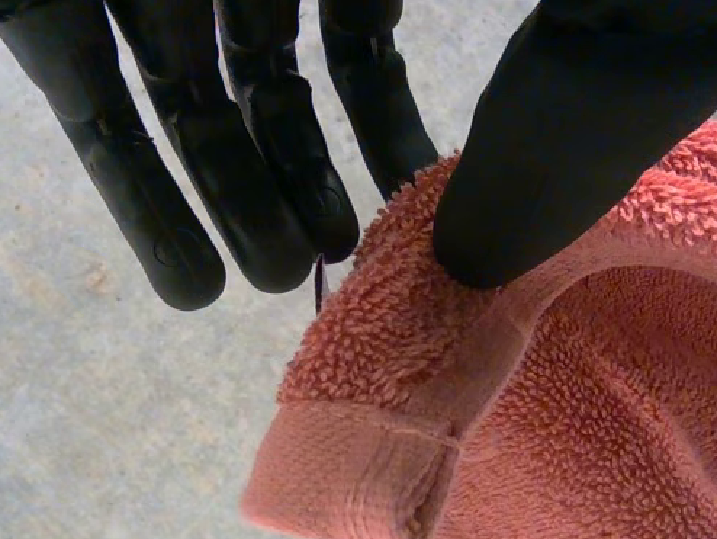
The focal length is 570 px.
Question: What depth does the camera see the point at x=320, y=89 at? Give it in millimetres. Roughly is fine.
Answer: About 757 mm.

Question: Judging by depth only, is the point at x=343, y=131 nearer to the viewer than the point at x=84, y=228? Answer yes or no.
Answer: No.

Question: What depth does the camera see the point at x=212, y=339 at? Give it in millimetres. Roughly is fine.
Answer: About 676 mm.

